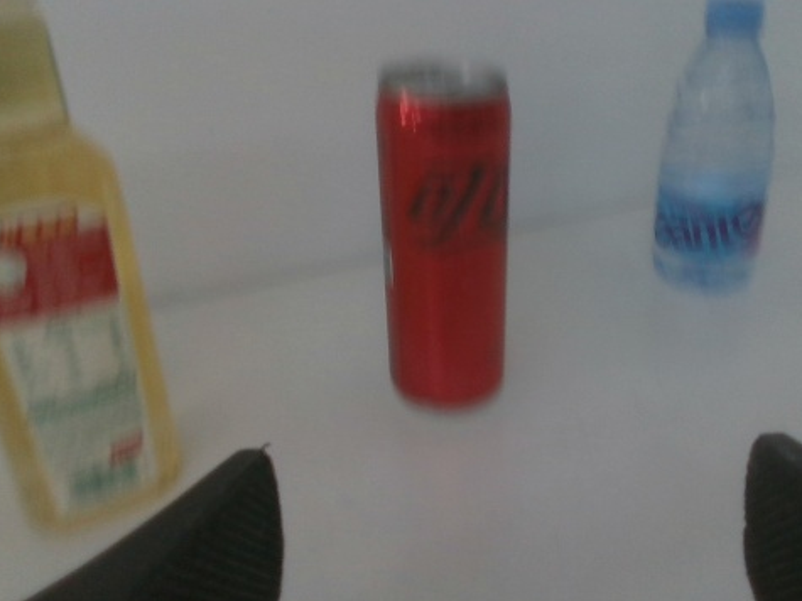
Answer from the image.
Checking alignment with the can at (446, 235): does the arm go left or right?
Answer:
left
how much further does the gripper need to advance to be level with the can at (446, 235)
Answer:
about 207 mm
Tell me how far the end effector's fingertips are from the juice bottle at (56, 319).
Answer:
about 202 mm
